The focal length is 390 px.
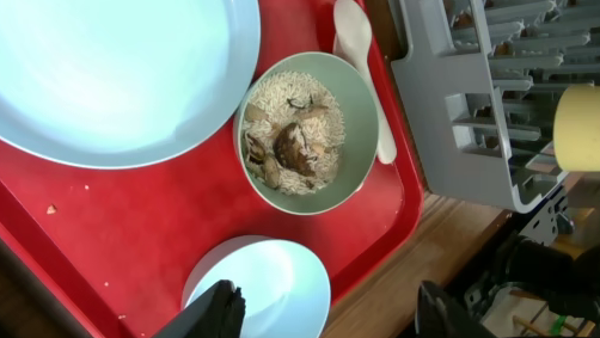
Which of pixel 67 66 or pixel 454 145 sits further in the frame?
pixel 454 145

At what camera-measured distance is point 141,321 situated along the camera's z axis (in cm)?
29.8

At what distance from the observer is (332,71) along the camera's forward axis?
0.980 ft

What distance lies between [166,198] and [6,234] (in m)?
0.092

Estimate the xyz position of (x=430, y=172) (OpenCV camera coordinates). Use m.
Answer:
(0.141, 0.004, 0.407)

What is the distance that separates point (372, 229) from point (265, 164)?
0.482ft

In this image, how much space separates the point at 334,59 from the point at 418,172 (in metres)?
0.186

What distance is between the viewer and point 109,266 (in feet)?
0.918

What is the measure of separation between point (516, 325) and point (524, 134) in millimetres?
2359

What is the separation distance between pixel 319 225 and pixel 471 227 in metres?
0.231

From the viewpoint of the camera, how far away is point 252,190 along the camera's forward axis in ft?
1.051

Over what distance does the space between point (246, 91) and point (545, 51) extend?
0.341 metres

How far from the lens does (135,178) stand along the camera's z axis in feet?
0.909

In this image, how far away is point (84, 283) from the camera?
27.3 centimetres

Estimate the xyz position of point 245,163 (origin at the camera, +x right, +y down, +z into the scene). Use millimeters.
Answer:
(-41, -5, 298)

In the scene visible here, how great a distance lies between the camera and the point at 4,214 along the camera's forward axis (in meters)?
0.239

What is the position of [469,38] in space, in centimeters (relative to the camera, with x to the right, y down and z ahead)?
(13.2, -10.2, 29.2)

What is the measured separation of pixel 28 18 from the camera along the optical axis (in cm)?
23.2

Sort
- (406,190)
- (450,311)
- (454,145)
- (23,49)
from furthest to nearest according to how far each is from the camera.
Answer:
(406,190), (454,145), (23,49), (450,311)

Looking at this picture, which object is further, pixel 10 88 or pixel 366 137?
pixel 366 137

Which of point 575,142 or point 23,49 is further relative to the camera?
point 575,142

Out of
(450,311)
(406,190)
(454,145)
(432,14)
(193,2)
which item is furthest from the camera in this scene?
(406,190)

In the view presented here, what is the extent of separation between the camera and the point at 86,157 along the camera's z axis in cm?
25.0
